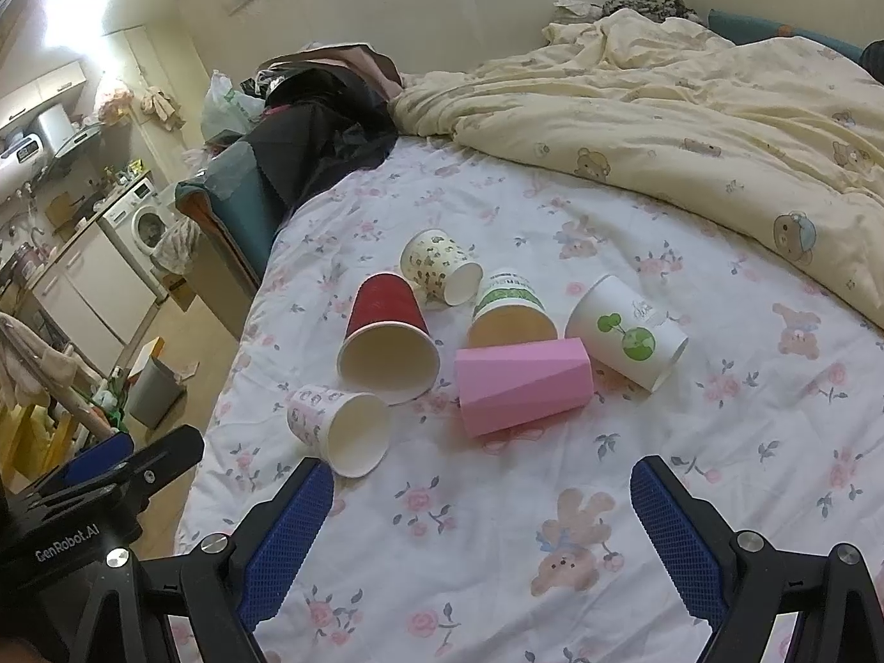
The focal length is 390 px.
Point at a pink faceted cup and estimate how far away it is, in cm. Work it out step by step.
Location: (523, 385)
Opposite edges: (457, 395), (592, 370)
Apparent size = sqrt((592 - 457)**2 + (395 - 370)**2) = 137 px
True size ~ 9.8 cm
Depth = focal length * true size / apparent size = 390 * 9.8 / 137 = 27.9 cm
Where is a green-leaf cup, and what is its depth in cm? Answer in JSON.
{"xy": [511, 310], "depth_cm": 31.3}
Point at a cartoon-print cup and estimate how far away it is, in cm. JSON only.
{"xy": [440, 265], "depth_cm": 39.8}
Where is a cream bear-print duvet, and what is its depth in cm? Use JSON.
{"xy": [753, 118], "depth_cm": 44.4}
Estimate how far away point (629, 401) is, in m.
0.291
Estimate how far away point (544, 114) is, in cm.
54.1
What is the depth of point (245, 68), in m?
1.097
